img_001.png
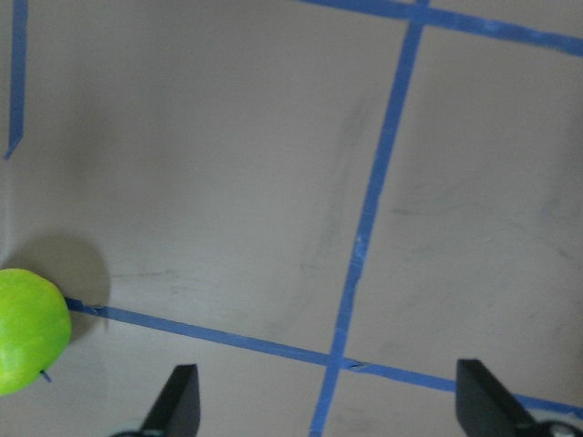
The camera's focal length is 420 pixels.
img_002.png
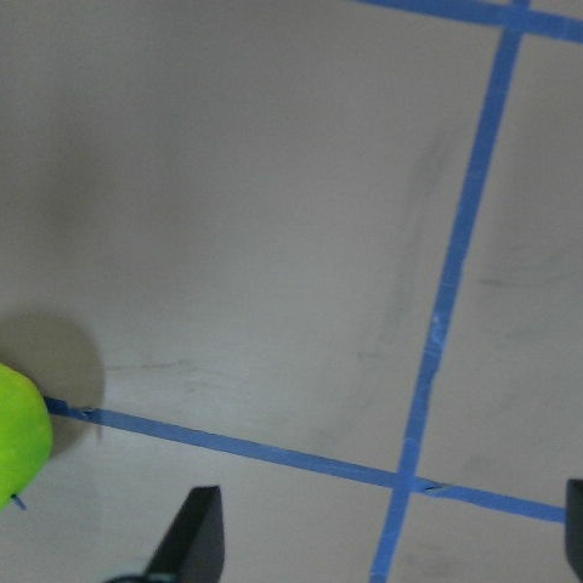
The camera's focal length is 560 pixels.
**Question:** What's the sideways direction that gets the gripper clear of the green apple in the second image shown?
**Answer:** right

